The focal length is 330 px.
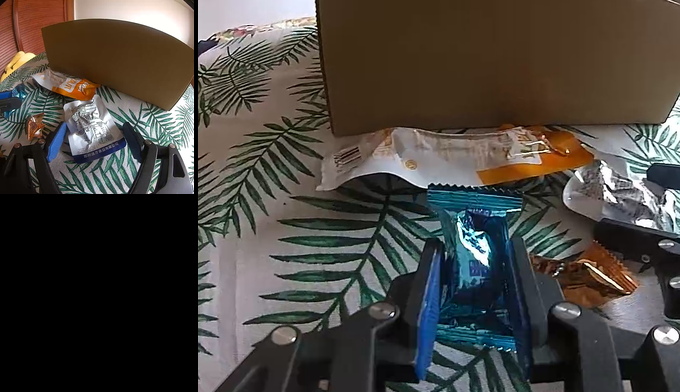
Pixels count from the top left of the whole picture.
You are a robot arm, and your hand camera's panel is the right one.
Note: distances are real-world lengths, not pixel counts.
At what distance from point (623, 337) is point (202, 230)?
208mm

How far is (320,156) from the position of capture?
205mm

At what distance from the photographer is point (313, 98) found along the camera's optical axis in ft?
0.826

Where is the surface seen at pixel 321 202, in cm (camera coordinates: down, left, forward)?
(0.5, 6.8, 18.0)

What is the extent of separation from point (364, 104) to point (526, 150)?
0.349ft

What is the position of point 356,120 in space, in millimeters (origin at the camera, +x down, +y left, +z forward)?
(-49, 57, 211)

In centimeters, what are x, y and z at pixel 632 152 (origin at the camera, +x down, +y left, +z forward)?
(-3.3, -15.5, 22.9)

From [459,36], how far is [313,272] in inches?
5.94

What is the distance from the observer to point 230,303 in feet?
0.435

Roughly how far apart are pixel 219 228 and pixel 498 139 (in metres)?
0.175

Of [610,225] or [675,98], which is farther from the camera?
[675,98]

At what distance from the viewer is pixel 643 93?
0.228 metres

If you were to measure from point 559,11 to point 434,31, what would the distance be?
7.7 centimetres

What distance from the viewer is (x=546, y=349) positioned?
0.232 feet

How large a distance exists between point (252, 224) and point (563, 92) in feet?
0.732

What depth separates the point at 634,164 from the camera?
0.219m

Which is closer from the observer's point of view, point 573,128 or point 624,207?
point 624,207

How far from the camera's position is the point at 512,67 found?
19.6cm

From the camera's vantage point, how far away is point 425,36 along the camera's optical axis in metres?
0.171

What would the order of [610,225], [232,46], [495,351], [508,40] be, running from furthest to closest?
[232,46] → [508,40] → [610,225] → [495,351]

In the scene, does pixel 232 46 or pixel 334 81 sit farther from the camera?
pixel 232 46

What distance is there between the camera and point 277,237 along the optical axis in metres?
0.162

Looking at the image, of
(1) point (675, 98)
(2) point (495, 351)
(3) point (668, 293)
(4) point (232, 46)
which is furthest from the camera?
(4) point (232, 46)
